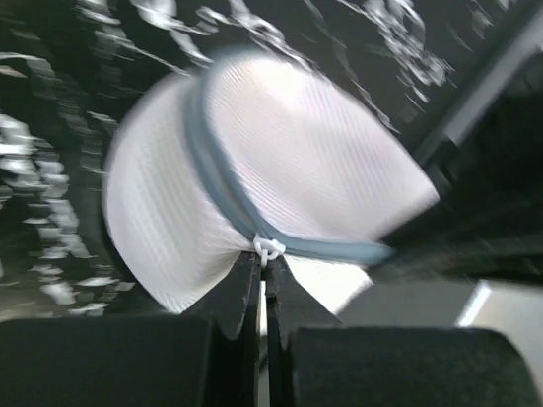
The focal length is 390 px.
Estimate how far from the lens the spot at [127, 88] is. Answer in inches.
Approximately 9.5 in.
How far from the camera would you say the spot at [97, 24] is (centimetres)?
23.7 cm, roughly.
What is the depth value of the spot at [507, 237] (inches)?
That's 4.4 in.
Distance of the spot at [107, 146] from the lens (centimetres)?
It's 23.4 cm away.
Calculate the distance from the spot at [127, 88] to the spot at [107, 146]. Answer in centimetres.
Around 4.0 cm, point to point.
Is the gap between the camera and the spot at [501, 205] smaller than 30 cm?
yes
